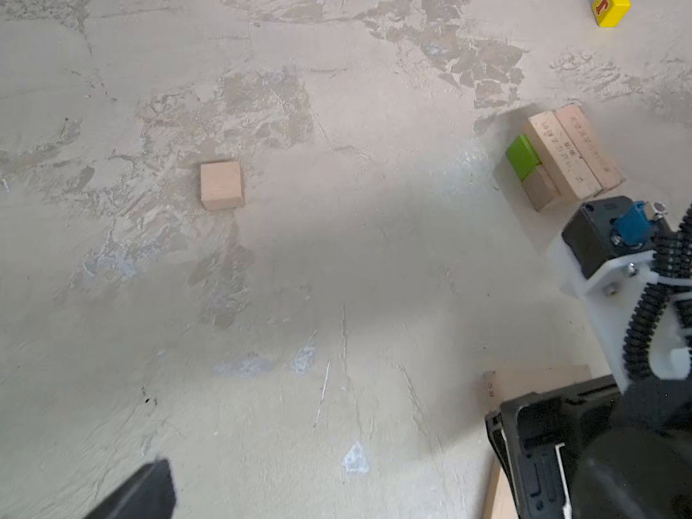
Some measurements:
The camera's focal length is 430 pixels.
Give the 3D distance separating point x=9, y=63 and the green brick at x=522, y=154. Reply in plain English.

My estimate is 44.6 centimetres.

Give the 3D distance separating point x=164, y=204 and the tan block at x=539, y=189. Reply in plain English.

My estimate is 30.4 centimetres.

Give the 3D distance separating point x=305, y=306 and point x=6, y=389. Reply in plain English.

My estimate is 19.4 centimetres.

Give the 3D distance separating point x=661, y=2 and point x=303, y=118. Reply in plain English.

My estimate is 44.5 centimetres.

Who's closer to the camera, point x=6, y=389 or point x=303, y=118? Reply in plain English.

That's point x=6, y=389.

